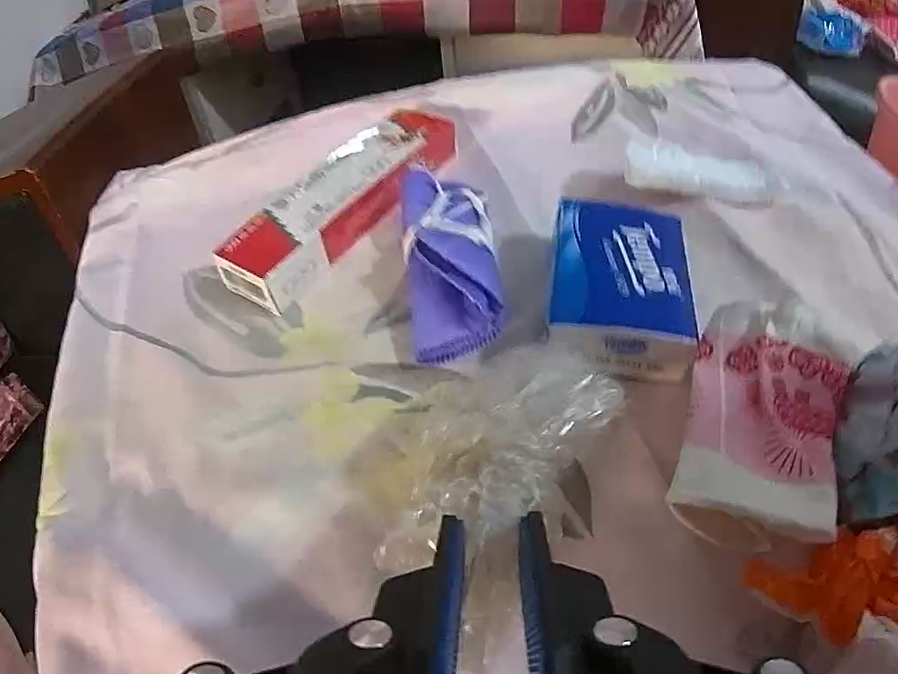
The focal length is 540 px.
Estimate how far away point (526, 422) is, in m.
0.142
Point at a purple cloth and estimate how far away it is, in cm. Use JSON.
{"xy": [450, 266], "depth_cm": 20.0}
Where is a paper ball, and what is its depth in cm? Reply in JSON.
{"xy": [897, 433], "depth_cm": 13.6}
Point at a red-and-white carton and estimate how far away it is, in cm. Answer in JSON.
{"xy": [332, 196], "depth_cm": 22.9}
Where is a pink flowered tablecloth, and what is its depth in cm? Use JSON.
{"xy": [218, 503], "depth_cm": 17.3}
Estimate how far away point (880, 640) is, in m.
0.099
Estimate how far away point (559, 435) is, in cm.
14.3
